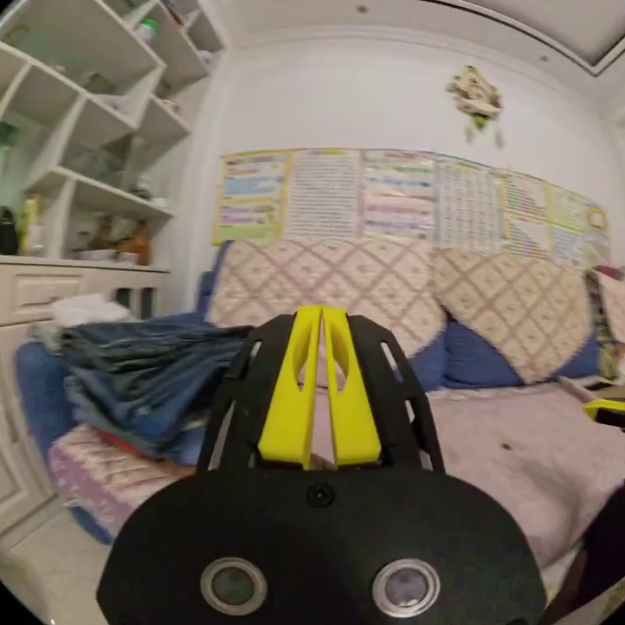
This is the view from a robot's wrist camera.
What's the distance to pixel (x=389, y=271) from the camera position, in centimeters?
I'd say 177.4 centimeters.
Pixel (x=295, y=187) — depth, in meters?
Around 2.562 meters.
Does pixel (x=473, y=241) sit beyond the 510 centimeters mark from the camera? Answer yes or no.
No
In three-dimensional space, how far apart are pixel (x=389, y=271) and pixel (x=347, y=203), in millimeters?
Best guess: 1132 millimeters.
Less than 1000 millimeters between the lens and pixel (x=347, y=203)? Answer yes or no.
No
